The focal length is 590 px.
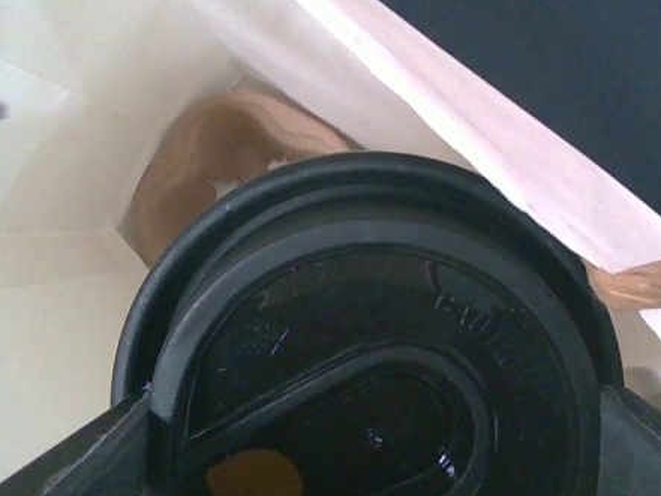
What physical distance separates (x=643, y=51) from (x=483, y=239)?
1.070ft

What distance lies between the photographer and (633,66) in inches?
13.35

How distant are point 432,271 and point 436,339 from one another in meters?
0.011

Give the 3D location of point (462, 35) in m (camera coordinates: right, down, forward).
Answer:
(0.082, -0.133, 0.354)

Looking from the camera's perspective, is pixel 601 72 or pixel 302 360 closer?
pixel 302 360

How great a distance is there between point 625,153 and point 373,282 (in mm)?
302

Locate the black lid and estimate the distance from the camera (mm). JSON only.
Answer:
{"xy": [370, 378], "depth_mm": 90}

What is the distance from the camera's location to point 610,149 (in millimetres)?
334

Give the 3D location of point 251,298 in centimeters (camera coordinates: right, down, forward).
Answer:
(-1.2, 0.7, 8.9)

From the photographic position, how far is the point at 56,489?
65 millimetres

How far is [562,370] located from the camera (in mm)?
88

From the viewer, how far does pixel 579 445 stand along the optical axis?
8.8cm

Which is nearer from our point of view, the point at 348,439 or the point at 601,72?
the point at 348,439

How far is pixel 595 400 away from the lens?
87mm

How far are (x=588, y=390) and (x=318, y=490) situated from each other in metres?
0.045

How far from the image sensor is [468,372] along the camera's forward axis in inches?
3.50

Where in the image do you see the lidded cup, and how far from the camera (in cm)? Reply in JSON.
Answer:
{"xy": [370, 423], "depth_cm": 9.3}

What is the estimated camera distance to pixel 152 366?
0.101m
